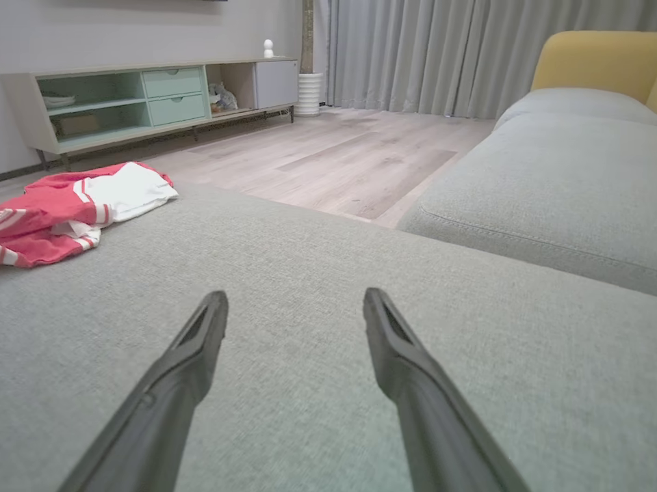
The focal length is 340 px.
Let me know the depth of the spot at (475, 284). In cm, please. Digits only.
27.5

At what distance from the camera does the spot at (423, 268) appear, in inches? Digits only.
11.5

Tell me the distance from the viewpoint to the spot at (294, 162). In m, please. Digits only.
1.945

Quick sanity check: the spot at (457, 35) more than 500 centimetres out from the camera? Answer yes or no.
no

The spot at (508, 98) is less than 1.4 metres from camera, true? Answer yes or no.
no

